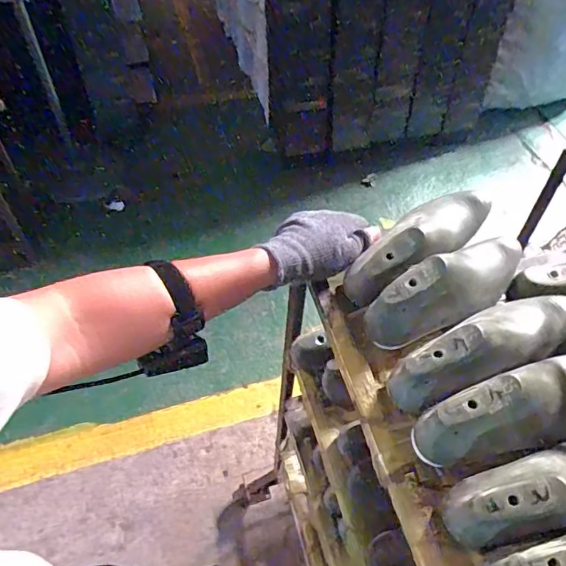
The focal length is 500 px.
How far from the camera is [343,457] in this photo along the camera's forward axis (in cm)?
67.1

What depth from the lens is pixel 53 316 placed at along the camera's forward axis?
16.25 inches

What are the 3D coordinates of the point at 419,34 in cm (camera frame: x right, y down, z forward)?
(56.6, -101.7, 210.7)

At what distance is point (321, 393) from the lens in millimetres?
737

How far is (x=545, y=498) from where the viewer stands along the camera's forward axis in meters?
0.37

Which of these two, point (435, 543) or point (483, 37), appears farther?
point (483, 37)

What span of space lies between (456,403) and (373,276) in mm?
167

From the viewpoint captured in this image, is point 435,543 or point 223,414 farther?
point 223,414

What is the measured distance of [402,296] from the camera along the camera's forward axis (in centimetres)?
49.2

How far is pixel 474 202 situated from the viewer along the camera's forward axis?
635 mm

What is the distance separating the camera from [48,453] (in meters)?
1.50

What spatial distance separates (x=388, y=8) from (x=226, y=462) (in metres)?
1.78

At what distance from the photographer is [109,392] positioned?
5.388ft

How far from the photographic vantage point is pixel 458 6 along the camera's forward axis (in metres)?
2.05

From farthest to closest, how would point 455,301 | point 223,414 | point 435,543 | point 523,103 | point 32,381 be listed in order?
point 523,103 → point 223,414 → point 455,301 → point 435,543 → point 32,381

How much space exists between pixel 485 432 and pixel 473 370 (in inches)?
2.40

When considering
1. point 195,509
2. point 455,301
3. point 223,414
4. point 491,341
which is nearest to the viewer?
point 491,341

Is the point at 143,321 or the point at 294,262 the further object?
the point at 294,262

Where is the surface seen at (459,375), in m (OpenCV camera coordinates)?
(0.171, 0.090, 0.464)

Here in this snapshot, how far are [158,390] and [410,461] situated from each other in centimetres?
133.0

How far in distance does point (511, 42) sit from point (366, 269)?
7.459ft

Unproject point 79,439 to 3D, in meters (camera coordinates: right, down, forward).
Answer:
(-0.618, 0.481, 1.522)

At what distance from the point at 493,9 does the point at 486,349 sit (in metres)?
2.09
